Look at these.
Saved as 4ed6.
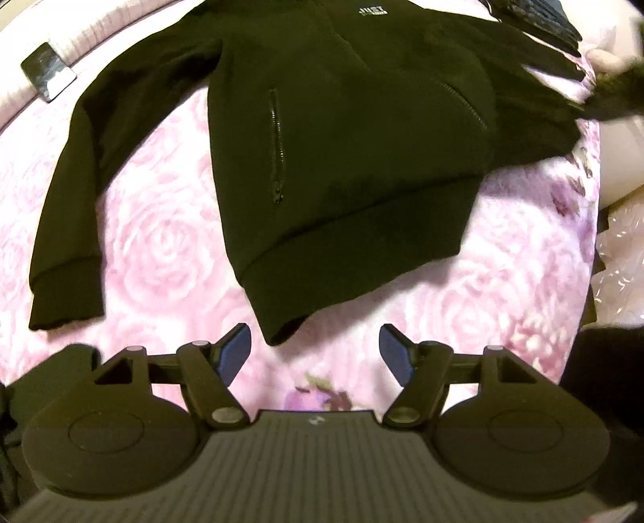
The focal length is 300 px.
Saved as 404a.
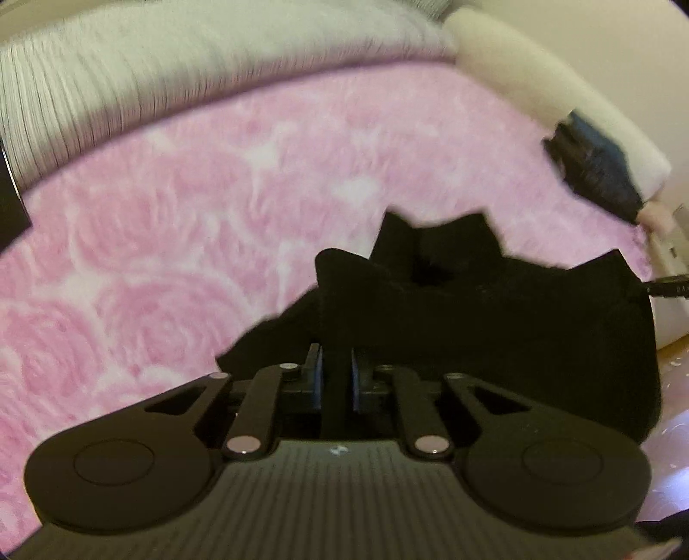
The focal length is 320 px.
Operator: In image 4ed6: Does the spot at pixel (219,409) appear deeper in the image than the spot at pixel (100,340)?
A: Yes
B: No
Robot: B: No
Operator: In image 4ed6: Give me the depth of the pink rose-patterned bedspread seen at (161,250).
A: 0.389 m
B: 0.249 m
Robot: B: 0.249 m
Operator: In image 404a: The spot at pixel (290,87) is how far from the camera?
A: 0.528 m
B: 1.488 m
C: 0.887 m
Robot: A: 0.528 m
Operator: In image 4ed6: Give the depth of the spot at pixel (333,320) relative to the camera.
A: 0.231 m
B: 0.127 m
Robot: A: 0.231 m
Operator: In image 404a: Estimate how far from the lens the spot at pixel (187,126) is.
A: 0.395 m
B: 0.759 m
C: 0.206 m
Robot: A: 0.395 m
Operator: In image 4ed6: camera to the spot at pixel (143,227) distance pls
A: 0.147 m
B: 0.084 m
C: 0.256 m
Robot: C: 0.256 m
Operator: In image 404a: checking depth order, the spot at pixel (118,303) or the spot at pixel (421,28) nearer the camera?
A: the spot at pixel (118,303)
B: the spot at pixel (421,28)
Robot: A: the spot at pixel (118,303)
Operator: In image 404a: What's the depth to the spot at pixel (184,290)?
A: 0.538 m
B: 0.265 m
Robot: B: 0.265 m
